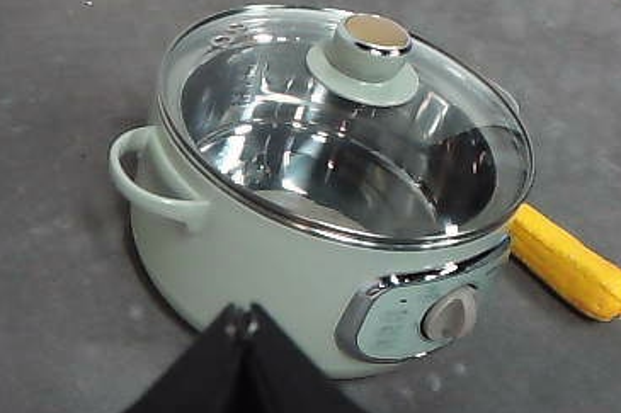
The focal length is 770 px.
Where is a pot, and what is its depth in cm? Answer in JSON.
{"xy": [324, 192], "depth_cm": 59.5}
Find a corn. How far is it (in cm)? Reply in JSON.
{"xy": [569, 262], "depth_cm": 57.2}
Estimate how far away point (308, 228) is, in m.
0.396
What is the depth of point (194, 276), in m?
0.451
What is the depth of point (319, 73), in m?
0.453
